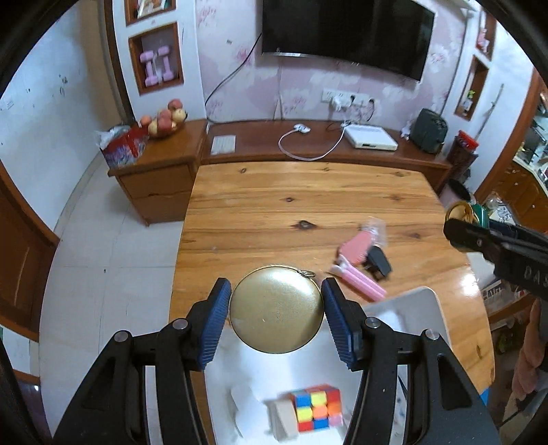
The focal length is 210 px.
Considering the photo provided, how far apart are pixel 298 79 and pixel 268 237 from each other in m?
1.123

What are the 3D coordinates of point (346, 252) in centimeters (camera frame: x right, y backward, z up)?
(12.1, -34.0, -4.0)

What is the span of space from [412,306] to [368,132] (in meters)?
1.198

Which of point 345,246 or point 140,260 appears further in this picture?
point 140,260

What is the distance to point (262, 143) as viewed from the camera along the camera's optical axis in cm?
106.5

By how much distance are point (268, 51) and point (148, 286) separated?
1408mm

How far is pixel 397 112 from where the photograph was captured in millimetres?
1204

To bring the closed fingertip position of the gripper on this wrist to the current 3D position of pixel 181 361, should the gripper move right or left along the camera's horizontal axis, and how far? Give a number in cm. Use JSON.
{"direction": "left", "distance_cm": 3.0}

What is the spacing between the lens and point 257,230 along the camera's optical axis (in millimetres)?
387

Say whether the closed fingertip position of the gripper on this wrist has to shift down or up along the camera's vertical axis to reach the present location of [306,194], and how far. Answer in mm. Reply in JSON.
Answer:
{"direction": "up", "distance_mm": 109}

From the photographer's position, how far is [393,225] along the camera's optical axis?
0.408 metres

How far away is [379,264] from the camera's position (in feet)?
1.064

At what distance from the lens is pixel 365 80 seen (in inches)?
40.04

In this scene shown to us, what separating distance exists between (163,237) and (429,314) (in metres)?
1.277

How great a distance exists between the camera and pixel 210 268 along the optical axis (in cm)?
33.8

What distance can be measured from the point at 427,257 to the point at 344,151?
33.89 inches

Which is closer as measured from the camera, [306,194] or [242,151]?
[306,194]

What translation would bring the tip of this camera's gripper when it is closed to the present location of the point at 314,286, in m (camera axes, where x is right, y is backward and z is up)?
(0.021, 0.023, 0.004)

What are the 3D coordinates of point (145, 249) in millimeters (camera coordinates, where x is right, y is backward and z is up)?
(-775, -1083, -121)

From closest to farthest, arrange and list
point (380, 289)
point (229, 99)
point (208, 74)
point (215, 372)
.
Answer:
point (215, 372), point (380, 289), point (208, 74), point (229, 99)

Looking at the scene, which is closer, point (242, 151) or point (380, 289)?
point (380, 289)

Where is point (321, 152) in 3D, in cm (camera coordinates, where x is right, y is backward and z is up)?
(24.3, -103.8, 40.3)

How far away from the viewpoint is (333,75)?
1000mm

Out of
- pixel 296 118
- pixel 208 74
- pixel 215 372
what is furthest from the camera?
pixel 296 118

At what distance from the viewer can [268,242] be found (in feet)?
1.224

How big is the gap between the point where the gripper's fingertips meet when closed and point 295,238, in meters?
0.253

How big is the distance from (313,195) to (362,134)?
0.952 metres
